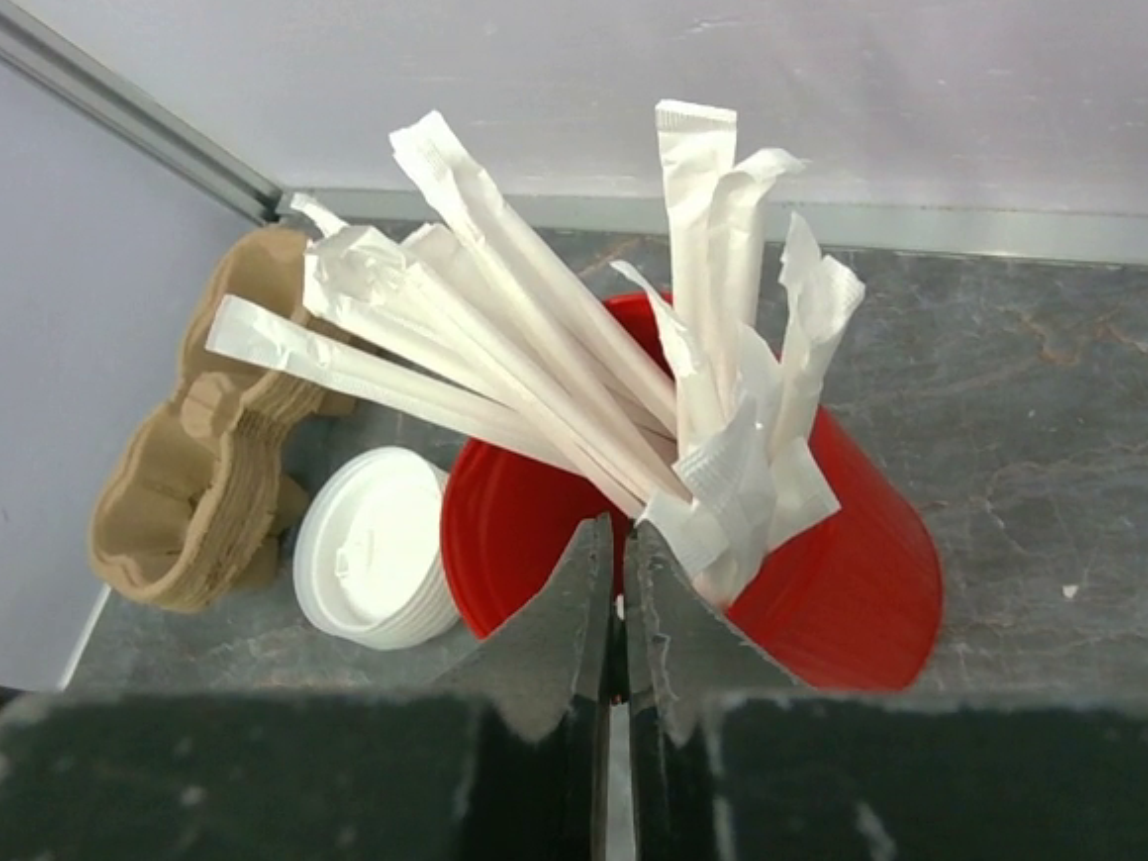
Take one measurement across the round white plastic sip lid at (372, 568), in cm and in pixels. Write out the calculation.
Physical size ~ 9.5 cm
Edges: (362, 453), (379, 649)
Size in the image = sqrt((379 - 362)**2 + (649 - 453)**2) = 197 px
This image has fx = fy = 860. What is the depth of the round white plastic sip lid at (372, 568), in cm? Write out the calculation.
Distance = focal length * physical size / size in the image = 860 * 9.5 / 197 = 41.5 cm
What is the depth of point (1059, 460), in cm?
30.7
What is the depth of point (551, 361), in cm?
22.5
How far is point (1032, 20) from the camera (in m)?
0.270
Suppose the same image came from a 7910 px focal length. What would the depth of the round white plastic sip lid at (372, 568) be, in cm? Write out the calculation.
Distance = focal length * physical size / size in the image = 7910 * 9.5 / 197 = 381.4 cm
